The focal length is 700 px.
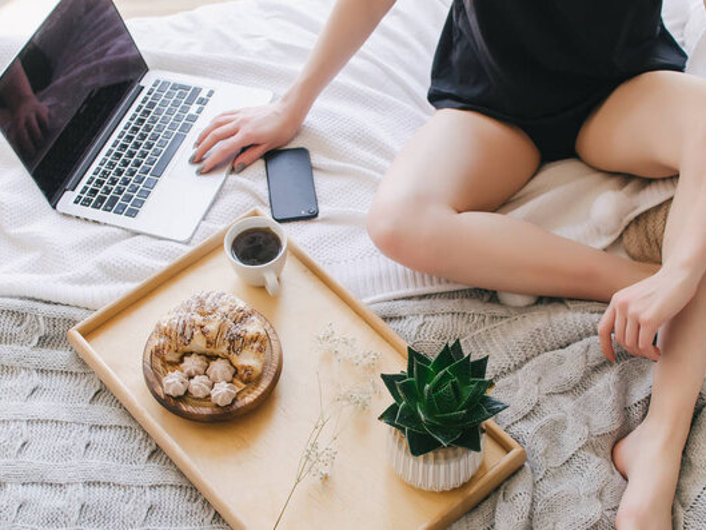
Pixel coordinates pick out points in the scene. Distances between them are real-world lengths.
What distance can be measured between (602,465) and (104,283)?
2.49ft

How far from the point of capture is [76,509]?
34.8 inches

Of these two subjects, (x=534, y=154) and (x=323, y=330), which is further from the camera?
(x=534, y=154)

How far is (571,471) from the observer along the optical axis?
90cm

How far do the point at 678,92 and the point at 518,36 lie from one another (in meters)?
0.25

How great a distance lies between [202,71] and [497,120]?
593mm

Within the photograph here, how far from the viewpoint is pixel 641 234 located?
107 centimetres

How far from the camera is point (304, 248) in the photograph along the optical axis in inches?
44.4

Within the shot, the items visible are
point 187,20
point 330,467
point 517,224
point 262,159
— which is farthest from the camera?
point 187,20

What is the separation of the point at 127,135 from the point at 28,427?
53 cm

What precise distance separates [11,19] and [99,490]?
4.67 ft

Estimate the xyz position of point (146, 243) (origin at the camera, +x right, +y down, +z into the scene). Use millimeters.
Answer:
(-326, -34, 1115)

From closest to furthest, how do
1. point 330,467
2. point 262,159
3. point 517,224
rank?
1. point 330,467
2. point 517,224
3. point 262,159

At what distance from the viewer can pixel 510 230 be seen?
1.02m

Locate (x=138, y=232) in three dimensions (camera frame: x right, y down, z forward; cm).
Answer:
(-35, -5, 114)

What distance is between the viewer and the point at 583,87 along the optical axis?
1097 millimetres

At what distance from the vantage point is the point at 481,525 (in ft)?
2.81

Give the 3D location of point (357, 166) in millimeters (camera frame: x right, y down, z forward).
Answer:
(7, -172, 1225)

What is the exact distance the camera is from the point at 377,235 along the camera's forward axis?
1.04m

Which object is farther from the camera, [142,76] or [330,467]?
[142,76]

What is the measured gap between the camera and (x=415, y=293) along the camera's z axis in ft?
3.52

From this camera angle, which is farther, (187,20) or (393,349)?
(187,20)

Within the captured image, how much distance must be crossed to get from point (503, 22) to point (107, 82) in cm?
68
